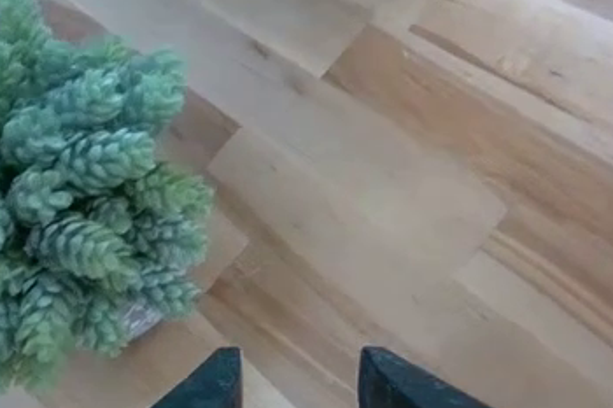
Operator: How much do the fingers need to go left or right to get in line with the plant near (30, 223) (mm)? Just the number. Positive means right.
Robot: -87
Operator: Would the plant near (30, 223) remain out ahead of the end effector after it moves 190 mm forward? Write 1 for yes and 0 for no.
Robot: 0
